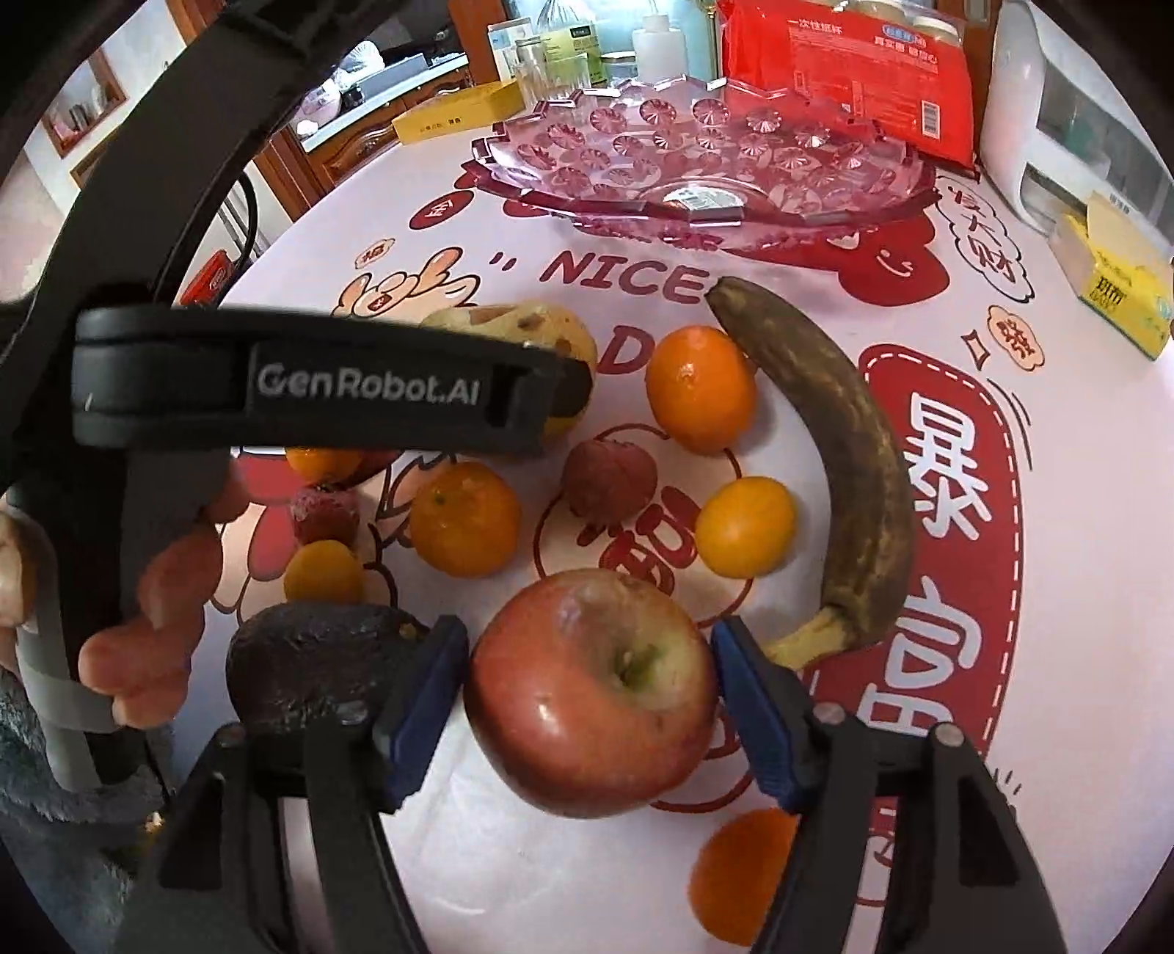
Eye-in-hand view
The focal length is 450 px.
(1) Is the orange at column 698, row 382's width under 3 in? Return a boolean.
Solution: True
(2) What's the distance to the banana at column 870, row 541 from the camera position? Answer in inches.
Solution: About 4.3 in.
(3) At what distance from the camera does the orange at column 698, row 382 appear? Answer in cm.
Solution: About 14.4 cm.
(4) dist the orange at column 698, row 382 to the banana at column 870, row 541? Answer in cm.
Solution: About 7.6 cm.
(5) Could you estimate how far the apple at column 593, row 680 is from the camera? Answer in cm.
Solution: About 9.1 cm.
